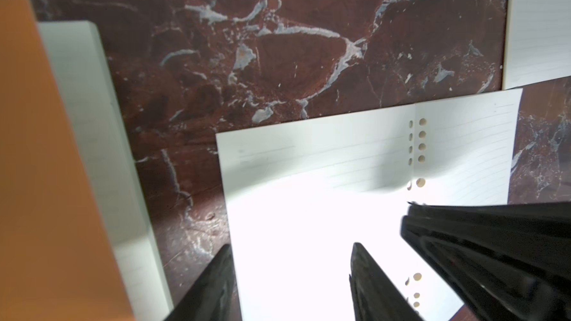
**Question:** Seen from the wrist camera, is moving the notebook seen at 322,179 toward the page seen at 71,40 a move to the right or to the left?
**Answer:** Left

**Question:** When the page seen at 71,40 is the comparison point, does the notebook seen at 322,179 sit farther from the camera or closer to it?
**Answer:** Farther

**Question:** Tell me if the notebook seen at 322,179 is up or down from the page seen at 71,40 in this photo.
**Answer:** Down

